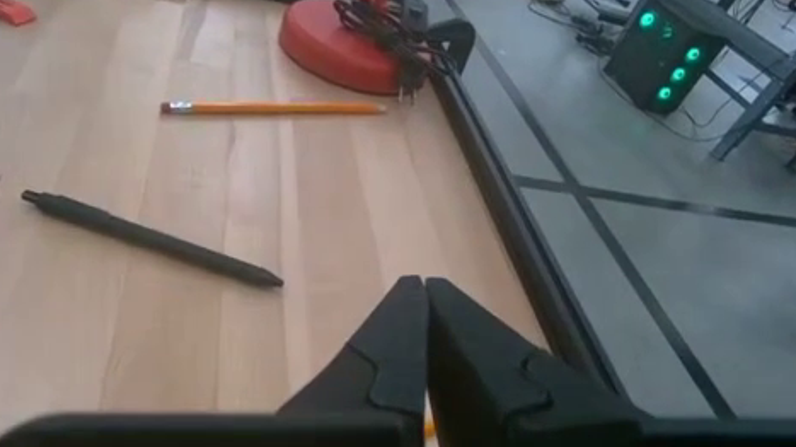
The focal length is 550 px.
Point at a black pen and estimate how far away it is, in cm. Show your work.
Location: (57, 207)
Endpoints: (22, 194), (282, 282)
Apparent span = √((282 − 22)² + (282 − 194)²) = 274 px
True span ≈ 14.5 cm
Depth = focal length × true span / apparent span = 550 × 14.5 / 274 = 29.1 cm
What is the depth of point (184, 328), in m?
0.269
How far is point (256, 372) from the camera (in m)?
0.262
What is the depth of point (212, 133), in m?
0.387
